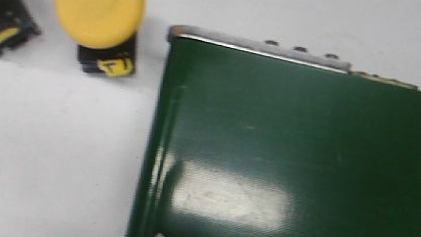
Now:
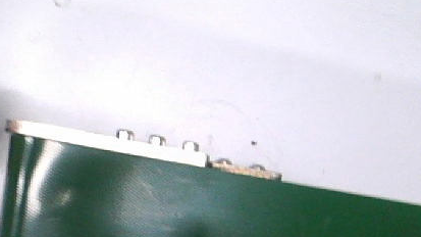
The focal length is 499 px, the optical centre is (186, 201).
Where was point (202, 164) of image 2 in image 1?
[343, 71]
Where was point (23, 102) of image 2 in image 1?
[163, 28]
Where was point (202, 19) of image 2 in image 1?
out of view
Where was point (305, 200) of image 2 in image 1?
out of view
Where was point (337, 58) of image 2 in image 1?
out of view
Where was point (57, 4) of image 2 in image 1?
out of view
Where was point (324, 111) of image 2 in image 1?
out of view
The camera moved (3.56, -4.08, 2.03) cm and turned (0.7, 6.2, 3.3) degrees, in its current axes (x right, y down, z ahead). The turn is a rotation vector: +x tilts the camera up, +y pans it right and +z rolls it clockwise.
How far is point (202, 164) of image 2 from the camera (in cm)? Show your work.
In image 1: (343, 71)
Lens distortion: small
Without the rotation = (343, 71) rotated by (-0.7, -6.2, -3.3) degrees = (278, 74)
Disparity in y = 74 − 164 = -90 px
Pixels from centre = 74 − 201 = -127 px
Depth = (focal length × move down − pixels from centre × move ahead) / disparity = (499 × (-4.08) − (-127) × 2.03) / (-90) = (-2035.92 − (-257.81)) / (-90) = -1778.11 / (-90) = 19.8 cm
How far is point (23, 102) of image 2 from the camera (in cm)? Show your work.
In image 1: (163, 28)
Lens distortion: small
Without the rotation = (163, 28) rotated by (-0.7, -6.2, -3.3) degrees = (99, 36)
Disparity in x = 99 − 23 = 76 px
Pixels from centre = 99 − 186 = -87 px
Depth = (focal length × move right − pixels from centre × move ahead) / disparity = (499 × 3.56 − (-87) × 2.03) / 76 = (1776.44 − (-176.61)) / 76 = 1953.05 / 76 = 25.7 cm
